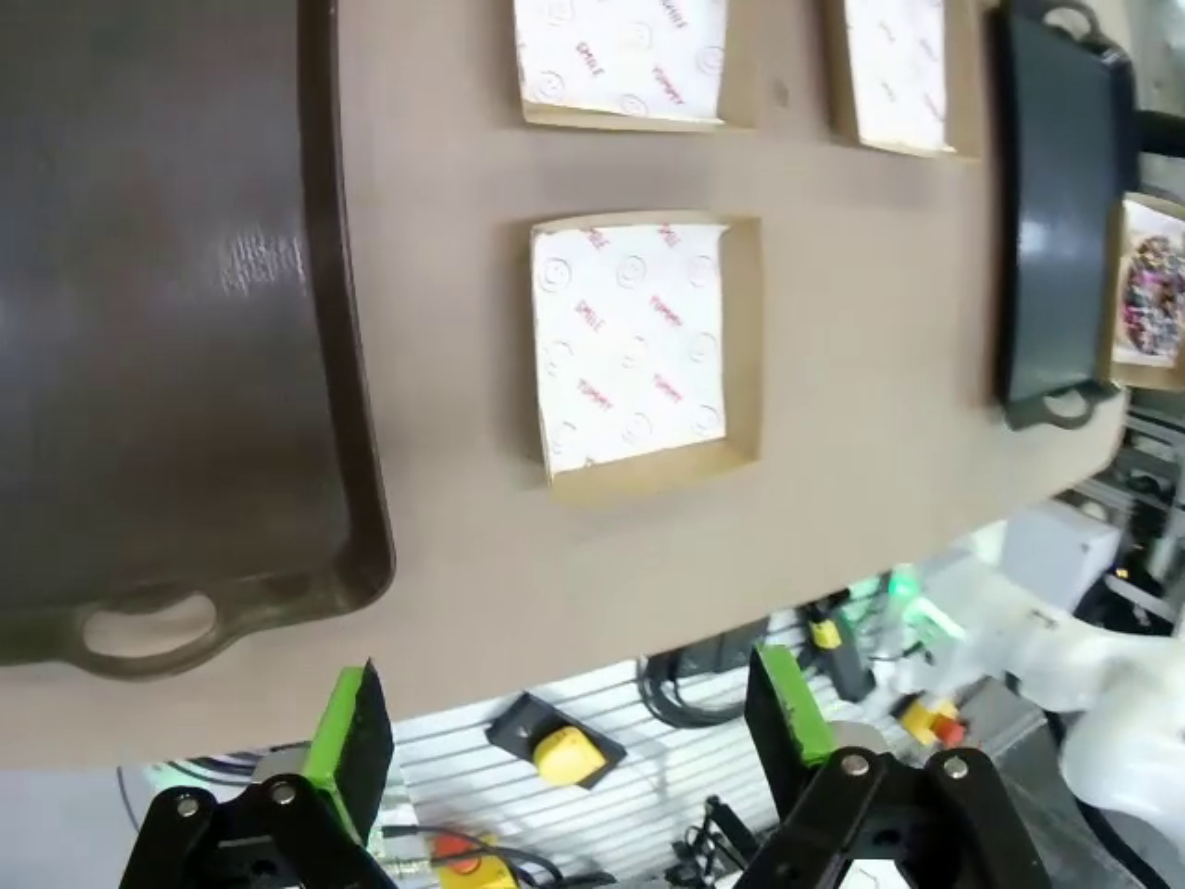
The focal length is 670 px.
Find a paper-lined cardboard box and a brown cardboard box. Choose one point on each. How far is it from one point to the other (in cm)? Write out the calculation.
Paper-lined cardboard box: pixel (648, 300), depth ≈ 35.6 cm
Brown cardboard box: pixel (595, 482), depth ≈ 36.8 cm
Offset across the image ≈ 10.3 cm
Depth offset = 36.8 - 35.6 = 1.2 cm
Straight-line distance = √(offset across the image² + depth offset²) = √(10.3² + 1.2²) = 10.4 cm
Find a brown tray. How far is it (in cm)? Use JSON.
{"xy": [187, 439], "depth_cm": 28.5}
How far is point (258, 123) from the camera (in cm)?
25.2
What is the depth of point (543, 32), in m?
0.288
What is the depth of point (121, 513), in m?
0.281
